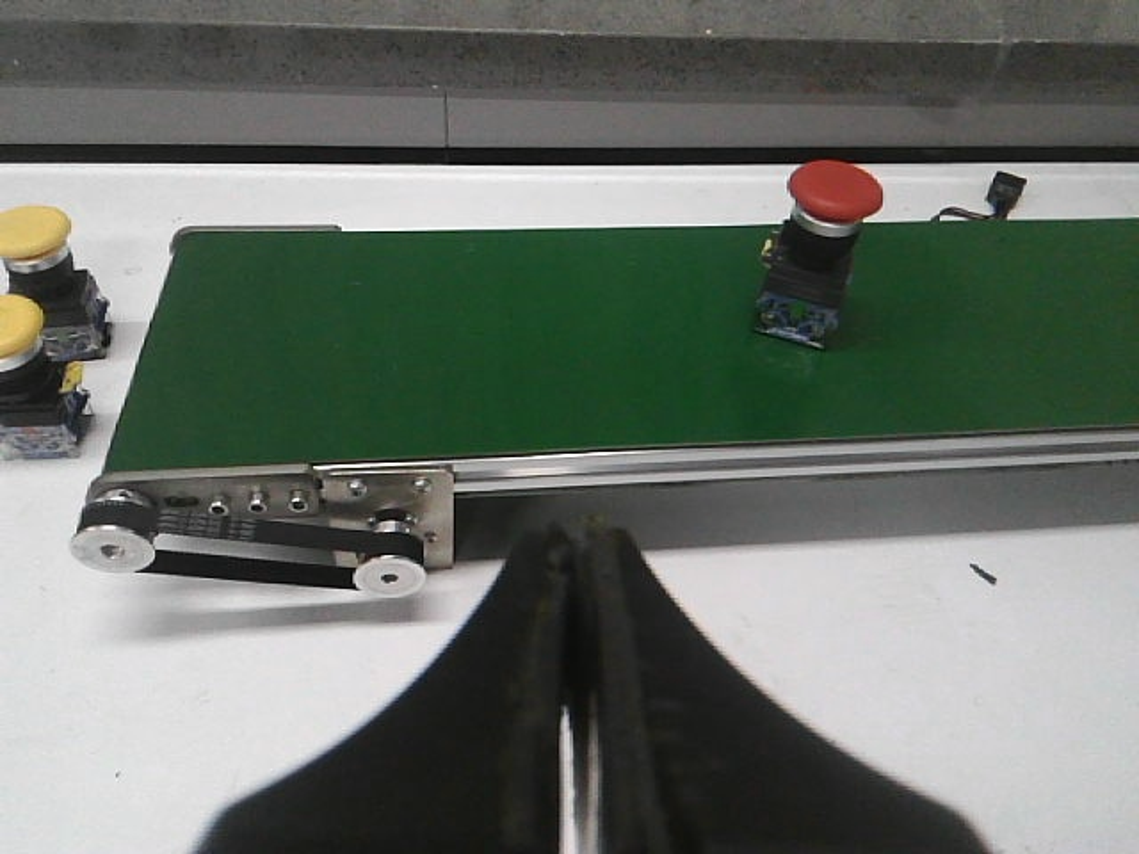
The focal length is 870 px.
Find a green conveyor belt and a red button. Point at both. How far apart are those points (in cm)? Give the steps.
Green conveyor belt: at (323, 346), depth ≈ 38.1 cm
Red button: at (837, 191), depth ≈ 36.5 cm
Difference in the image plane ≈ 22.7 cm
Depth difference = 38.1 − 36.5 = 1.6 cm
Distance = √(difference in the image plane² + depth difference²) = √(22.7² + 1.6²) = 22.8 cm
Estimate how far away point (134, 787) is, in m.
0.316
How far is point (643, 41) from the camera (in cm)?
56.6
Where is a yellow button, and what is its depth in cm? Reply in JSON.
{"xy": [32, 230], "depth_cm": 41.5}
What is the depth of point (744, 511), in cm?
42.7
